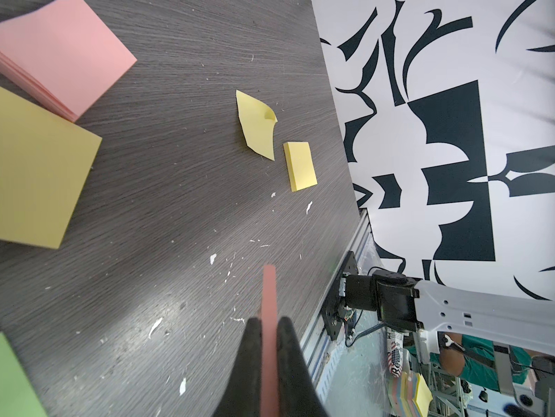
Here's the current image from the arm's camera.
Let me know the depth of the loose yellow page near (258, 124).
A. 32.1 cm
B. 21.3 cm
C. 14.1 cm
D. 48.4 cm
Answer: A
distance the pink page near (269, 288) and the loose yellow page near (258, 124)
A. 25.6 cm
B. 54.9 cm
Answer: A
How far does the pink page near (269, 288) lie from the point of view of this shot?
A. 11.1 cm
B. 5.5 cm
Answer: A
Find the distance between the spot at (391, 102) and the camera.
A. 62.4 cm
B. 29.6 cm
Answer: A
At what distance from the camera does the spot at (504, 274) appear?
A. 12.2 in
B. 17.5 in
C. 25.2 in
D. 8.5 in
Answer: C
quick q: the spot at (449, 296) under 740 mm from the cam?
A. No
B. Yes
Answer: B
